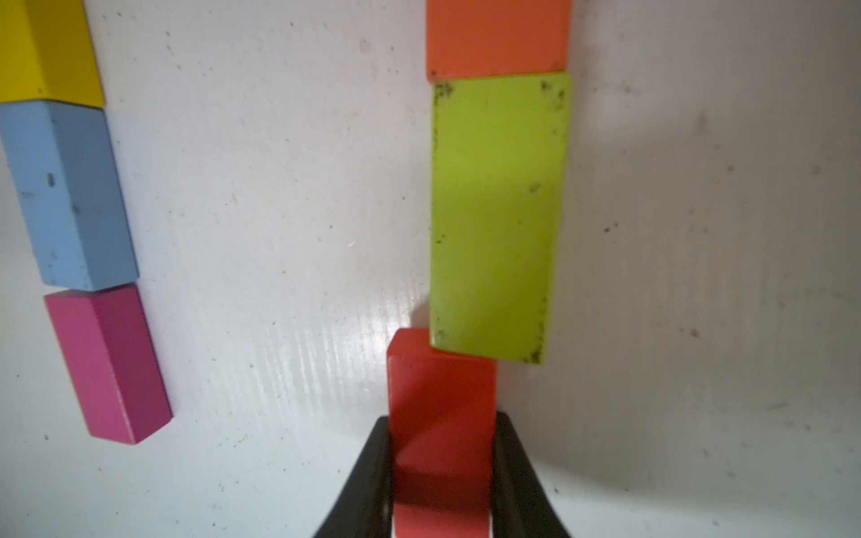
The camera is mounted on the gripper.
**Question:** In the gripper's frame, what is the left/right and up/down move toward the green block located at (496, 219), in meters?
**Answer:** Move the gripper 0.013 meters to the right and 0.064 meters up.

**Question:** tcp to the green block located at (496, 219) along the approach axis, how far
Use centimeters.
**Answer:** 0.7 centimeters from the fingertips.

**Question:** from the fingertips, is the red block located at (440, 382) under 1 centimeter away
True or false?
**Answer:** False

